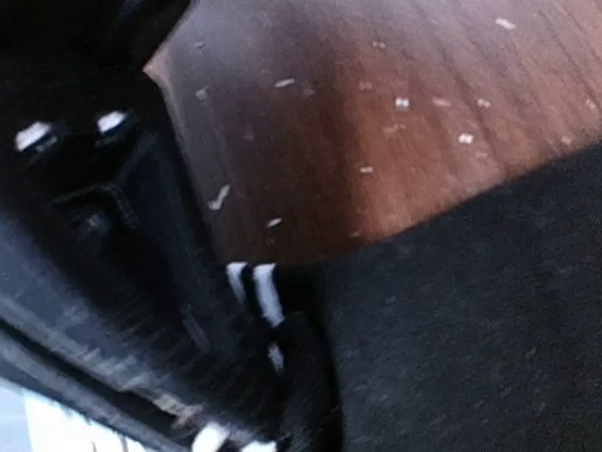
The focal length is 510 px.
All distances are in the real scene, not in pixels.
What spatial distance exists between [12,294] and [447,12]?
0.275 feet

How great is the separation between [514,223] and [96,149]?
0.242 ft

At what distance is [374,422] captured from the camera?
0.086 meters

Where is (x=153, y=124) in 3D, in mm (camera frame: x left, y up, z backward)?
(30, 21, -99)

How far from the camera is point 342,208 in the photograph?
9.6 cm

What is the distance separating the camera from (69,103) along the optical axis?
0.080m

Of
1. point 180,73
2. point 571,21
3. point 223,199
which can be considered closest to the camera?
point 571,21

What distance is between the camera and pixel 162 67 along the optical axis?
0.501 ft

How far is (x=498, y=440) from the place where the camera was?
0.230 feet

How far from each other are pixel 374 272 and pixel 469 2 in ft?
0.165

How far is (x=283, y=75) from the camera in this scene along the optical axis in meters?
0.111

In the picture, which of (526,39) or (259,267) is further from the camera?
(259,267)

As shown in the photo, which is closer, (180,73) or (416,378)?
(416,378)

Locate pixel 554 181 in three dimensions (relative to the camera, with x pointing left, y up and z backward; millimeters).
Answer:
(-37, 7, -68)

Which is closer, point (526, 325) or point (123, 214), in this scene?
point (526, 325)

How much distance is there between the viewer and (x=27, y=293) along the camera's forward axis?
0.209 feet

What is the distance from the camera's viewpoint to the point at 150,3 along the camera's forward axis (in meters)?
0.089

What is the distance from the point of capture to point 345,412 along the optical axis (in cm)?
9.0

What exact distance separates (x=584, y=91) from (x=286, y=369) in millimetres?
69

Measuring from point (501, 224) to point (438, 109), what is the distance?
0.89 inches

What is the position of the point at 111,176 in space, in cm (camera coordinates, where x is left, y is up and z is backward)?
(3.9, 1.0, -9.8)

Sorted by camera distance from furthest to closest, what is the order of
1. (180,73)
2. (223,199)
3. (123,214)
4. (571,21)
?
(180,73) → (223,199) → (123,214) → (571,21)
